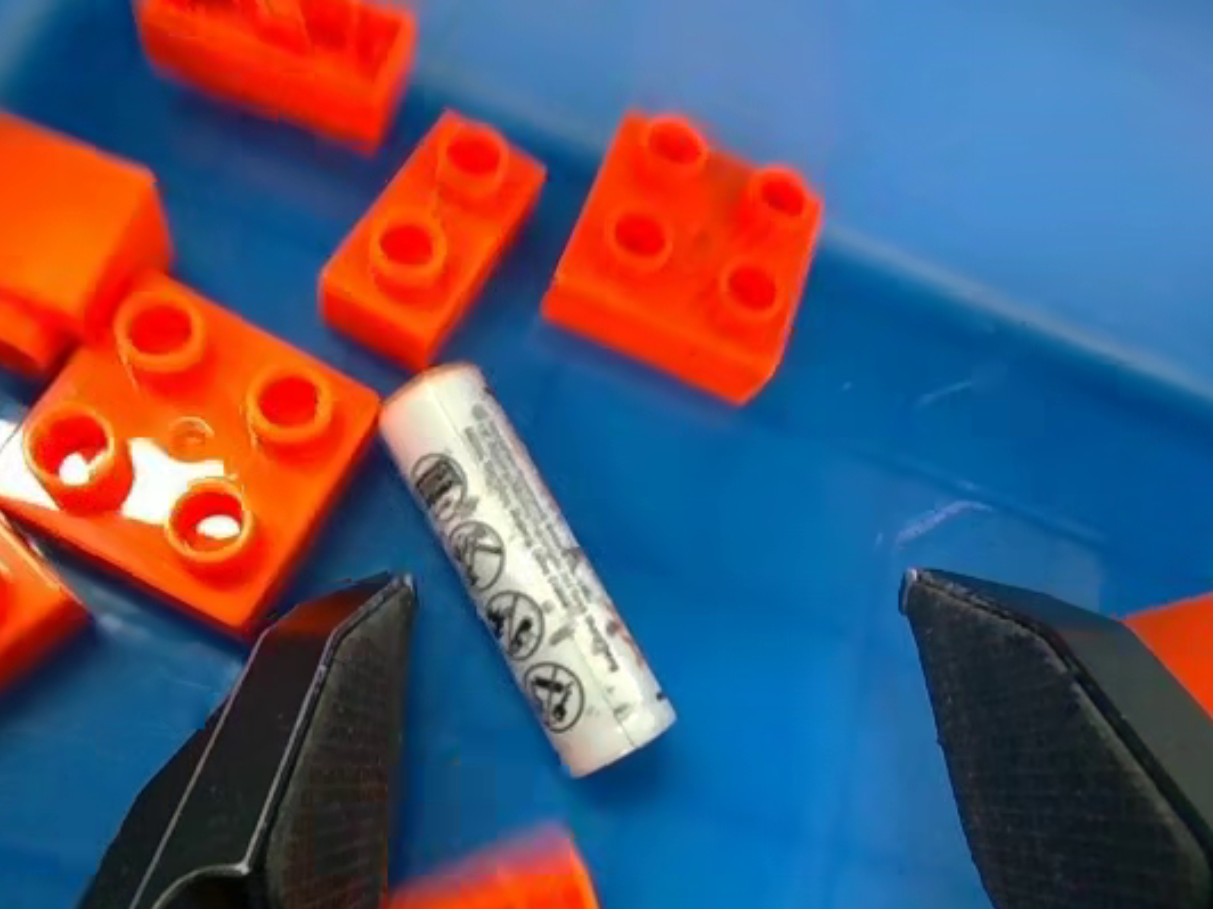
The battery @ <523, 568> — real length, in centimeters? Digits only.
5.0

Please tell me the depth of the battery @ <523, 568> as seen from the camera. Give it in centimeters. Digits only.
10.5

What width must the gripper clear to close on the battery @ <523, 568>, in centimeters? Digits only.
1.4

